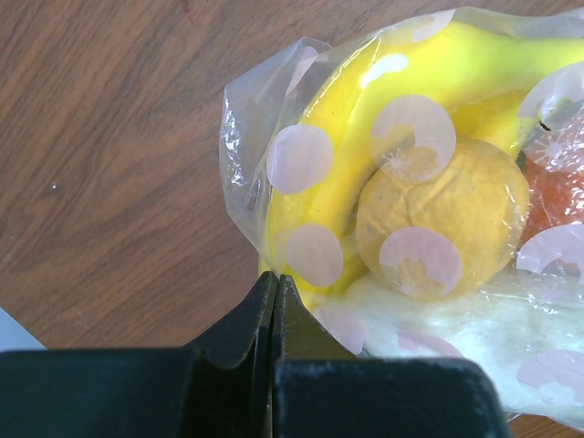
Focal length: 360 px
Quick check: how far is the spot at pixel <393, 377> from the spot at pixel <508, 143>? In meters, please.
Straight line: 0.108 meters.
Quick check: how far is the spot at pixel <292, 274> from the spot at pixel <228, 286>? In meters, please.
Straight line: 0.099 meters.
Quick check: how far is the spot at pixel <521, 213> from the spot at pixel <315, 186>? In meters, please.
Straight line: 0.068 meters.
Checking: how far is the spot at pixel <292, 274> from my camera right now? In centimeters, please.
Looks like 13.8 centimeters.
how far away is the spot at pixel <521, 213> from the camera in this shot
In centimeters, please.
I'd say 11.1 centimeters.
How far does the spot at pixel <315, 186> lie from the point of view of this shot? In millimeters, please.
Roughly 130 millimeters from the viewpoint.
